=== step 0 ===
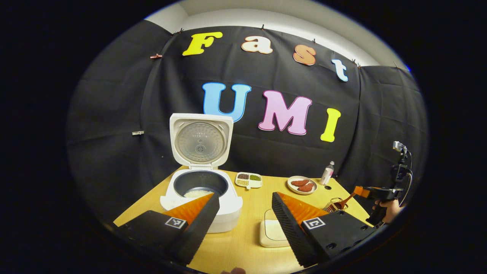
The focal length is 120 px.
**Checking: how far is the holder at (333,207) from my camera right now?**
35.8 centimeters from the camera.

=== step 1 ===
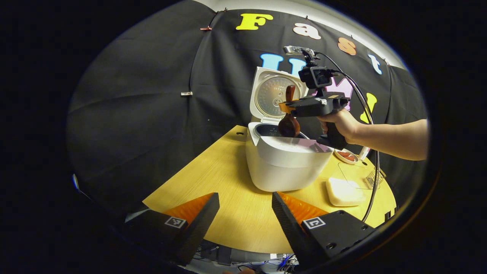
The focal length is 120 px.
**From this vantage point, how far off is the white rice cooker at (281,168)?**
Close to 27.9 centimeters.

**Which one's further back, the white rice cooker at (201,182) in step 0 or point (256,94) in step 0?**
It would be point (256,94) in step 0.

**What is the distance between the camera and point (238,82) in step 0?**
Roughly 73.8 centimeters from the viewpoint.

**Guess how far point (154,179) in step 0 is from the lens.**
79.1 centimeters from the camera.

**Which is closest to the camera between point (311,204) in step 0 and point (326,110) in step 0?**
Point (311,204) in step 0 is the nearer one.

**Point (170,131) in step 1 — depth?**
Estimated at 74.7 centimeters.

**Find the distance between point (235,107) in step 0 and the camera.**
I'd say 77.4 centimeters.

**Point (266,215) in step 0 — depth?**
That's 40.6 centimeters.

